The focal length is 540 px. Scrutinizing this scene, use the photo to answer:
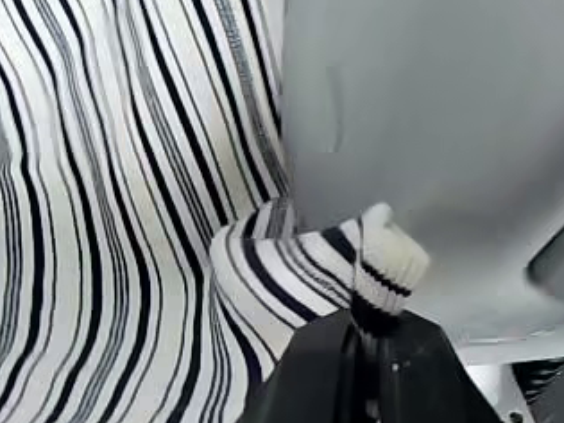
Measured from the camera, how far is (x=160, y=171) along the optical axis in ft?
0.762

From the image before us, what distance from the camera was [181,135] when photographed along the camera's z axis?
0.766 feet

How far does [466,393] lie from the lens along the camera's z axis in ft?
0.212

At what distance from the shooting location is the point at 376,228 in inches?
3.57
